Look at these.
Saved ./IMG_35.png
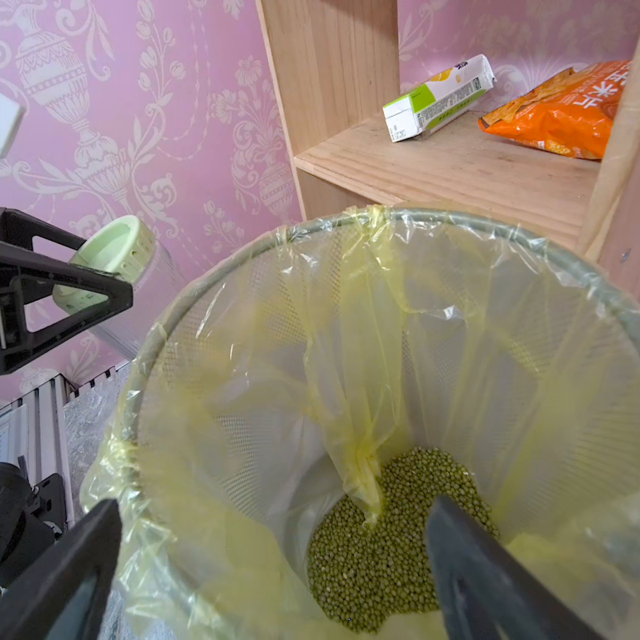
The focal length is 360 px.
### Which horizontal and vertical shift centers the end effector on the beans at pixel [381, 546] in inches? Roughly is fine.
4 to the right, 9 down

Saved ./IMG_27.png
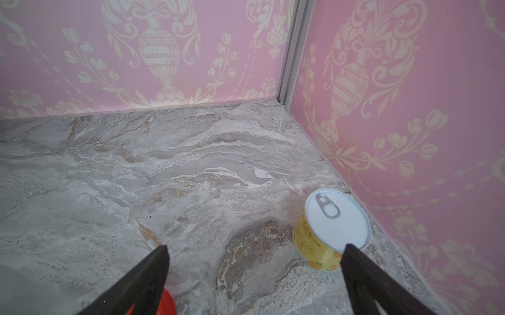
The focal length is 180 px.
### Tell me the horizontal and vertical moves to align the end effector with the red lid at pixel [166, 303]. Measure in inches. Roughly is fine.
3 to the left, 4 down

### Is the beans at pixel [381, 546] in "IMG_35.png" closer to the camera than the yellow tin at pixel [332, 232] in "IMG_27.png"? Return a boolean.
false

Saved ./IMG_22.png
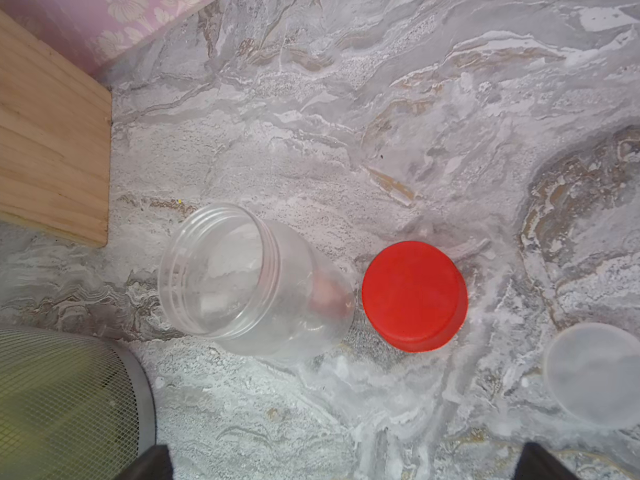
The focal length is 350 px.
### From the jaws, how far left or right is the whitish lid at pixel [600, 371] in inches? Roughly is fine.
6 to the right

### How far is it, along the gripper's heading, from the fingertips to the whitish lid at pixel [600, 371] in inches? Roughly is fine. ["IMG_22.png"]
4

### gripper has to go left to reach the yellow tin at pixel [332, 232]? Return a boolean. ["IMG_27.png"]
false

